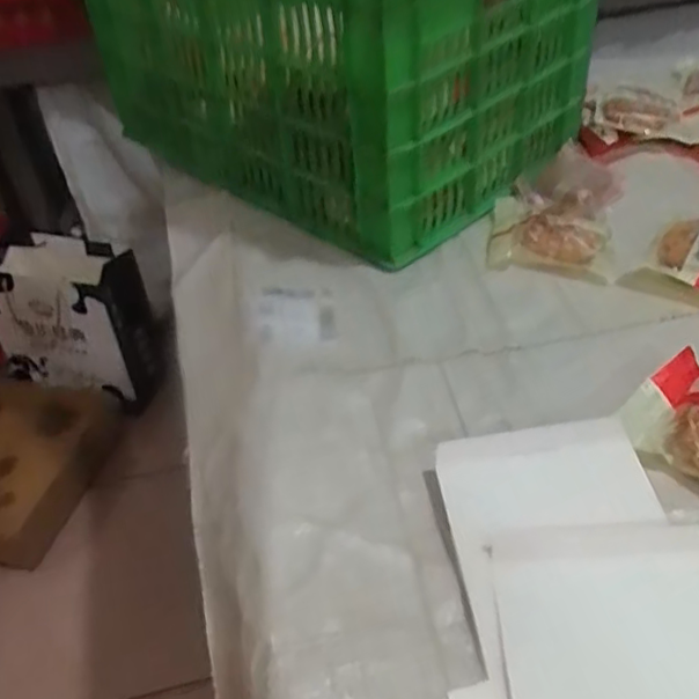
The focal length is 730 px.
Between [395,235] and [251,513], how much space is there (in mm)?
304

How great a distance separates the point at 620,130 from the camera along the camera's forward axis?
75.2cm

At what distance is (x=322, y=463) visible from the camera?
0.48 meters

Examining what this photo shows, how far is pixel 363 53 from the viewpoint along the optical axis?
1.787 feet

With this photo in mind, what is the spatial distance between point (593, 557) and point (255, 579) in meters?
0.19

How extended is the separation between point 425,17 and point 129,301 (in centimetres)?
95.5

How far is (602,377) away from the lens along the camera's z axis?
0.53m

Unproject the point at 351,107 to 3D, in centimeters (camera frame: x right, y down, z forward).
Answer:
(0.1, -19.0, 56.2)

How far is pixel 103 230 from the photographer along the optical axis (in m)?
1.33

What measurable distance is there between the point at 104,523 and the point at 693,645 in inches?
45.35

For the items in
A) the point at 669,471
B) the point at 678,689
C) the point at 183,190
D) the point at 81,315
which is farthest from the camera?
the point at 81,315

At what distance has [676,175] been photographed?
727 millimetres

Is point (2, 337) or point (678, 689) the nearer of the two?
point (678, 689)

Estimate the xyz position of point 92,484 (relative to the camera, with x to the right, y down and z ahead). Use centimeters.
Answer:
(-45.0, 23.4, 131.1)

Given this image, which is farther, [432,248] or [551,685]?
[432,248]

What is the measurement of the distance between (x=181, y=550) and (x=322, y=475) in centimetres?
99.9

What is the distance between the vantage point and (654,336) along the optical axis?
0.55m

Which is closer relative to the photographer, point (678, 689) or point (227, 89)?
point (678, 689)

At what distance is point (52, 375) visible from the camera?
1.40 metres

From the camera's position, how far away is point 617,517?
42.5 cm

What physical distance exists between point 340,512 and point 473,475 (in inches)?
3.32

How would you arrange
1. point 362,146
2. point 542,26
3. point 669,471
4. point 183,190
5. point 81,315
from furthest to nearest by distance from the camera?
point 81,315 > point 183,190 > point 542,26 > point 362,146 > point 669,471

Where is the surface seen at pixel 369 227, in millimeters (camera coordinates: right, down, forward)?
(18, -110, 655)
